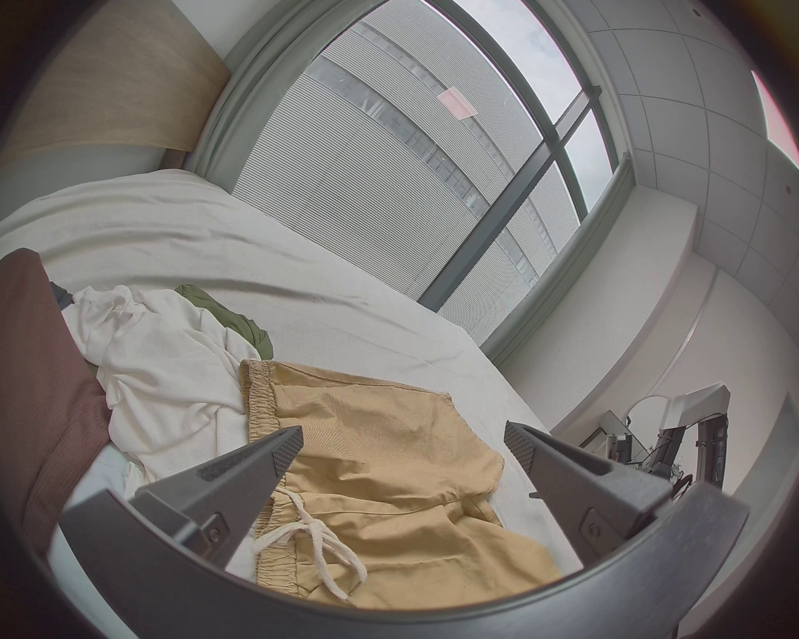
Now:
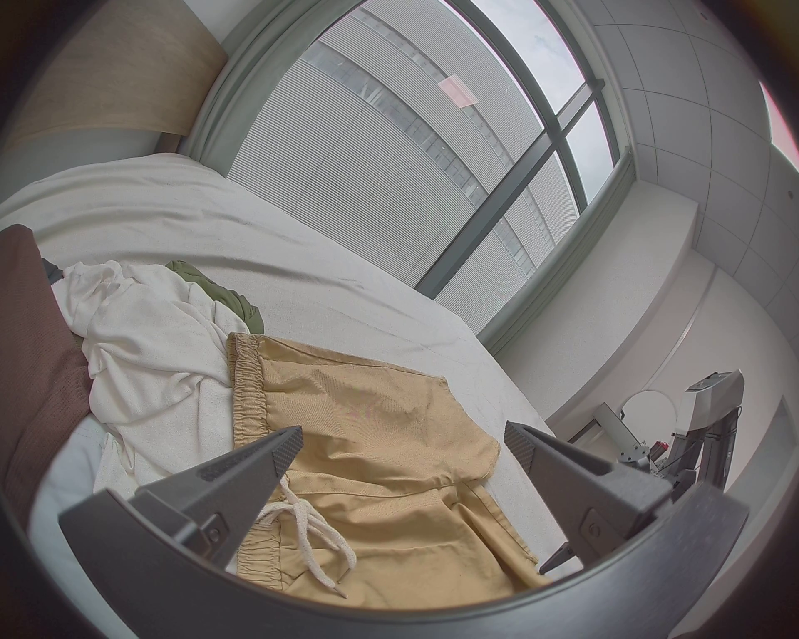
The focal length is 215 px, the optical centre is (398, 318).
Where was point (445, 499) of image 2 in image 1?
[450, 515]
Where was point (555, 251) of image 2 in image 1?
[557, 261]
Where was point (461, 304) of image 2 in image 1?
[464, 315]
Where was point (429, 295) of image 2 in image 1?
[433, 307]
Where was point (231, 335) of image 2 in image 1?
[243, 362]
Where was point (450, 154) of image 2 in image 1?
[451, 168]
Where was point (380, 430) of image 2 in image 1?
[387, 450]
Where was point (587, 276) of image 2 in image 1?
[589, 284]
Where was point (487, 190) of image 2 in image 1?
[489, 200]
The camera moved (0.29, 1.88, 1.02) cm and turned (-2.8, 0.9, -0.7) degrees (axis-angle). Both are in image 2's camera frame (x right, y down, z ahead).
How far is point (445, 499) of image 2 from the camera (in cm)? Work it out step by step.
Match in image 1: (450, 515)
Lens distortion: too large to triangulate
Estimated depth ≈ 21.9 cm
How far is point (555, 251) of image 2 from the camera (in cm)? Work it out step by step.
Match in image 1: (557, 261)
Lens distortion: too large to triangulate
Estimated depth ≈ 152.6 cm
